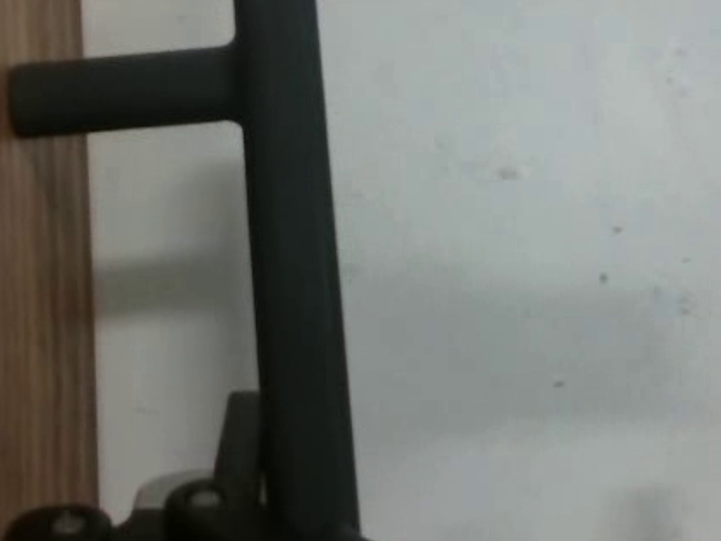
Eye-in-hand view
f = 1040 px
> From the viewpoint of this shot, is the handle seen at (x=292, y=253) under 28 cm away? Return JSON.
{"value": true}
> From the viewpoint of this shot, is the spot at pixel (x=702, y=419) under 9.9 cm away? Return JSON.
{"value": false}
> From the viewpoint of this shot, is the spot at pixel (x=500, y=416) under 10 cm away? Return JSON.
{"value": false}
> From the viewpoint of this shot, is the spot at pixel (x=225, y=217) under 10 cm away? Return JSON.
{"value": false}
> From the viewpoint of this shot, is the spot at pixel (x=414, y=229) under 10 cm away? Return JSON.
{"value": false}
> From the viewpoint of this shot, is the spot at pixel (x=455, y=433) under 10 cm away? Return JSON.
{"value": false}
